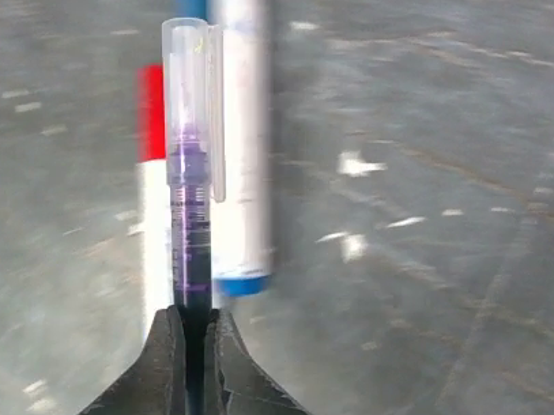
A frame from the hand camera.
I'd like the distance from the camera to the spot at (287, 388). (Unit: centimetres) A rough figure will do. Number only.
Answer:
19
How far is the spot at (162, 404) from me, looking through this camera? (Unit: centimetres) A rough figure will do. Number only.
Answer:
8
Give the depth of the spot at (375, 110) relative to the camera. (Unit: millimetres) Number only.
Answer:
185
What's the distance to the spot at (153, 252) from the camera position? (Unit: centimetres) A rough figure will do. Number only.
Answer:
19
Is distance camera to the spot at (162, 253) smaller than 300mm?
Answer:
yep
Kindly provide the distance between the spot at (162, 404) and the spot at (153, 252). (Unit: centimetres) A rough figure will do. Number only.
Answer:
11
